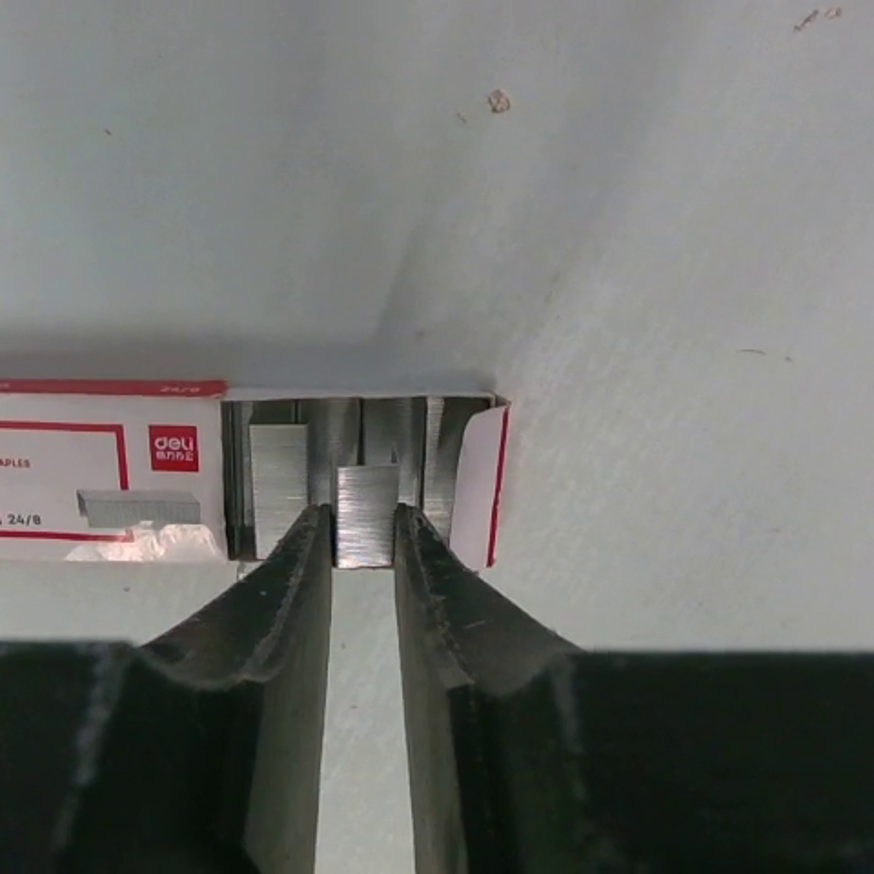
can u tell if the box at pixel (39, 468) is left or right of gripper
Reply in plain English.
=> Relative to my fingers, the box is on my left.
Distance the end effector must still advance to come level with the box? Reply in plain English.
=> For the fingertips to be even with the box, the arm must advance 0.008 m.
